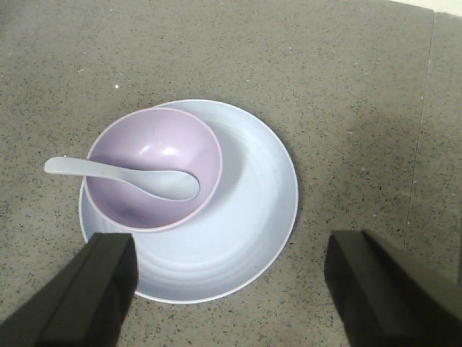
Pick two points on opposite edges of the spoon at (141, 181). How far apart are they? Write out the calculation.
Actual size ≈ 15.0 cm
Edges: (44, 169), (198, 188)
Apparent size = √((198 - 44)² + (188 - 169)²) = 155 px
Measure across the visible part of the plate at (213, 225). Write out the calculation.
Actual size ≈ 21.4 cm
Edges: (199, 301), (236, 107)
Apparent size = √((236 - 199)² + (301 - 107)²) = 197 px
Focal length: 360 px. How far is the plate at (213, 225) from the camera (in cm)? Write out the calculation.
Depth = focal length · actual size / apparent size = 360 · 21.4 / 197 = 39.1 cm
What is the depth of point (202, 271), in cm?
35.3
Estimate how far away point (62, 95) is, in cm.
46.6
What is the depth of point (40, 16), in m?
0.537
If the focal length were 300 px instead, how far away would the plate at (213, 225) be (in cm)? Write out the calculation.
Depth = focal length · actual size / apparent size = 300 · 21.4 / 197 = 32.6 cm
